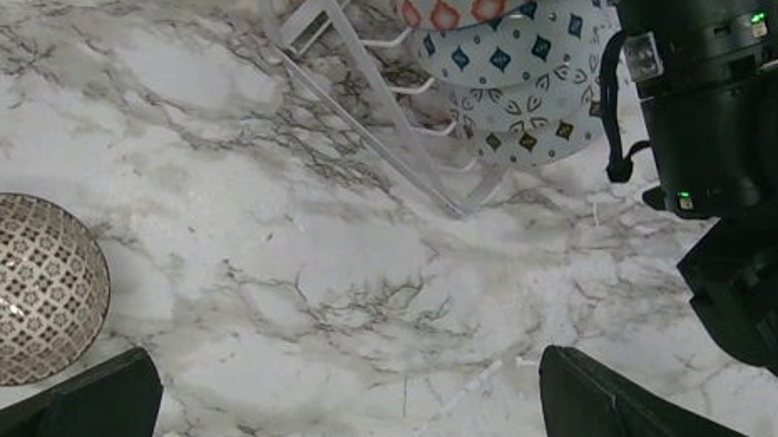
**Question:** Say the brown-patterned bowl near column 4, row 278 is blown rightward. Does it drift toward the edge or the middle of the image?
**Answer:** the middle

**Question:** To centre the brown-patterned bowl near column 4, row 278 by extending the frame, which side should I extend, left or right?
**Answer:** left

